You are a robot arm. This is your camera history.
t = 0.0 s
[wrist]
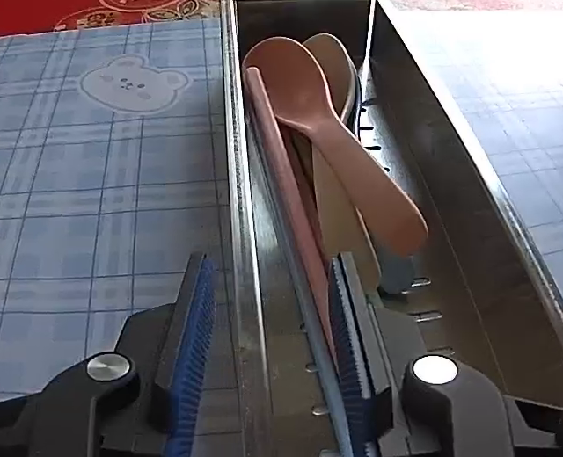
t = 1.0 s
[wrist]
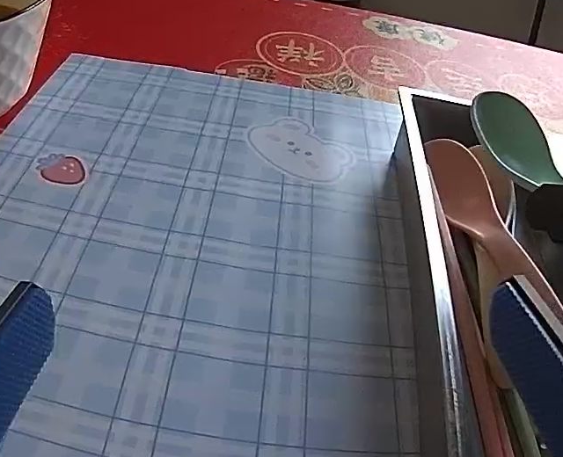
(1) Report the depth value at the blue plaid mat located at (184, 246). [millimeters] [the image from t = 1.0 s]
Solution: The blue plaid mat located at (184, 246) lies at roughly 248 mm from the camera.
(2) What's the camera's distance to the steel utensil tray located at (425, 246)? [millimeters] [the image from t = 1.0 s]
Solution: Relative to the camera, the steel utensil tray located at (425, 246) sits at a depth of 215 mm.
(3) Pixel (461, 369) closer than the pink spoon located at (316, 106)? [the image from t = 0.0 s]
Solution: yep
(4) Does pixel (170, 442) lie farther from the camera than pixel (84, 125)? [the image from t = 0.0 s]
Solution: nope
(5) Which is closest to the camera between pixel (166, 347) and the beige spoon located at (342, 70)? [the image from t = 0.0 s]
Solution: Between the beige spoon located at (342, 70) and pixel (166, 347), the nearer to the camera turns out to be pixel (166, 347).
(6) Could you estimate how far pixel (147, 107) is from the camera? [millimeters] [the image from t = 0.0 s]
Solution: From where the picture was taken, pixel (147, 107) is about 277 mm away.
